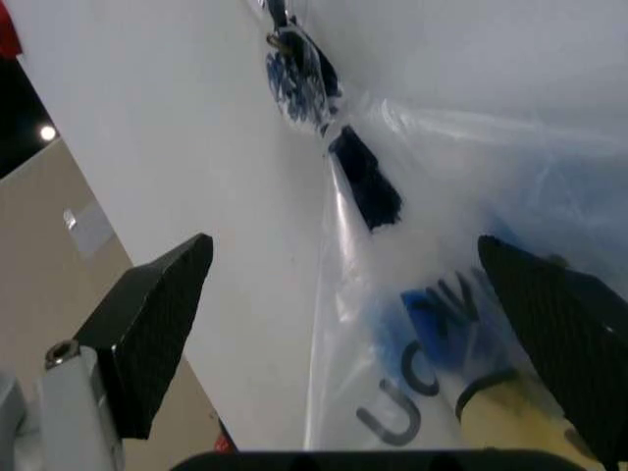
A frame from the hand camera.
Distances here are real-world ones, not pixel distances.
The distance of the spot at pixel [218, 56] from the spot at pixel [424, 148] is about 177 millimetres.
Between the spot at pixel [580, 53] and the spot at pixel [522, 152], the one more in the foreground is the spot at pixel [580, 53].
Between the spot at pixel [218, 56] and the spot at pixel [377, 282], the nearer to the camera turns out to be the spot at pixel [377, 282].
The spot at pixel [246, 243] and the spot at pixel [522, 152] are 263 millimetres apart.
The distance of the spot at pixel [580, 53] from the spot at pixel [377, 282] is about 138 millimetres.
